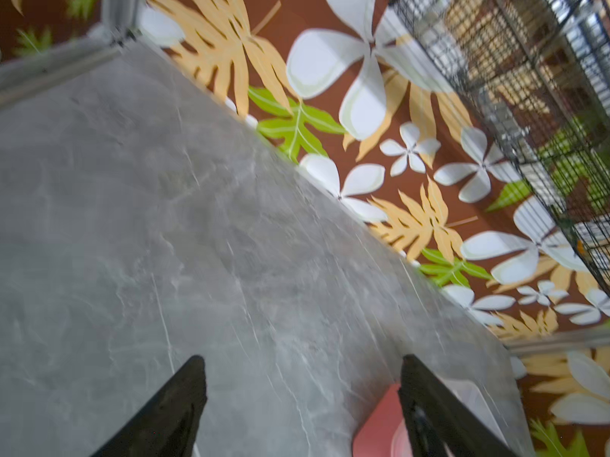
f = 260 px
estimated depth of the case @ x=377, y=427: 0.32 m
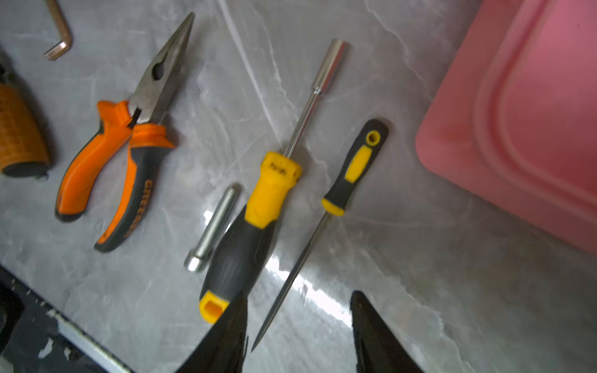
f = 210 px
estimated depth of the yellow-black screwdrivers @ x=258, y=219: 0.13 m
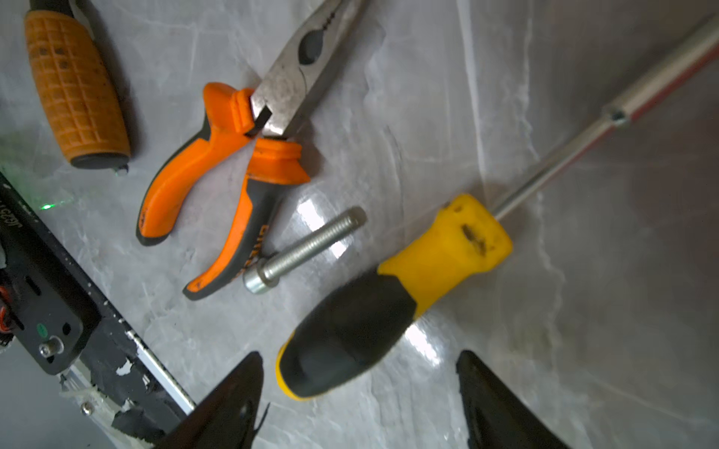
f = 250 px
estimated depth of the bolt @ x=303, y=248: 0.12 m
